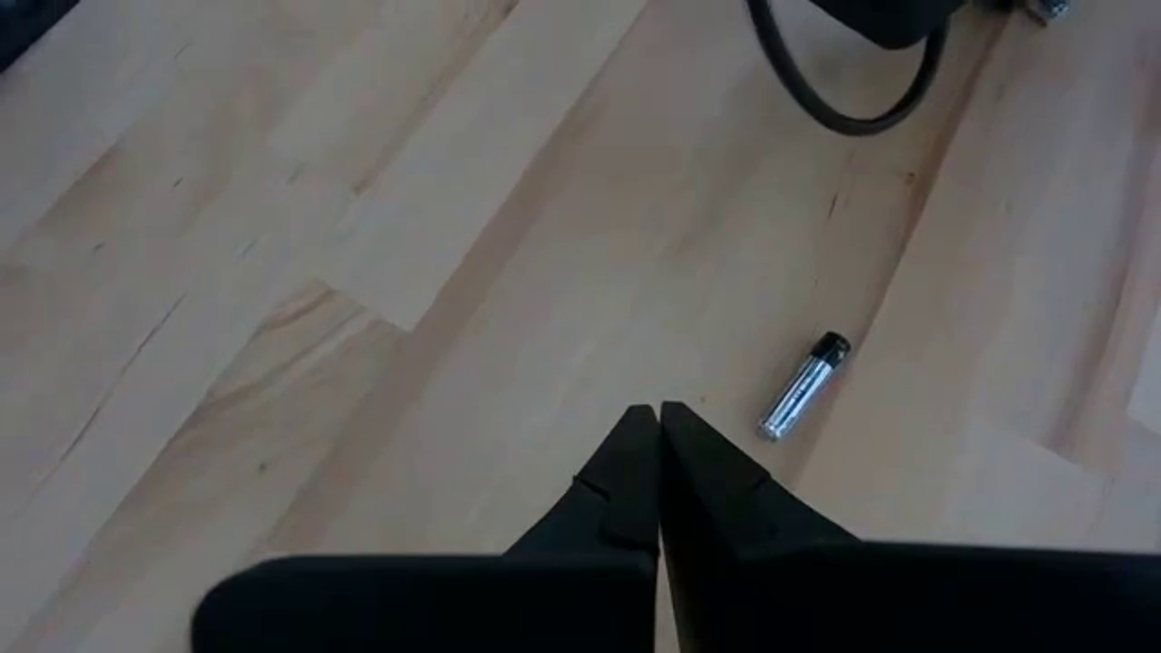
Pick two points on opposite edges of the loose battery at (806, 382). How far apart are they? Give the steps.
Actual size ≈ 4.4 cm
Opposite edges: (766, 437), (842, 336)
Size in the image = sqrt((842 - 766)^2 + (437 - 336)^2) = 126 px
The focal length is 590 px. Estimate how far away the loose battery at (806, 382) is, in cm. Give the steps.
Depth = focal length * actual size / size in the image = 590 * 4.4 / 126 = 20.6 cm
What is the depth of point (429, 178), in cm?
22.3
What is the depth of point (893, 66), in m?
0.247
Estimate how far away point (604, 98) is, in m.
0.236
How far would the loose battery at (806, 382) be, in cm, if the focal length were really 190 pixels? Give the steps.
Depth = focal length * actual size / size in the image = 190 * 4.4 / 126 = 6.6 cm
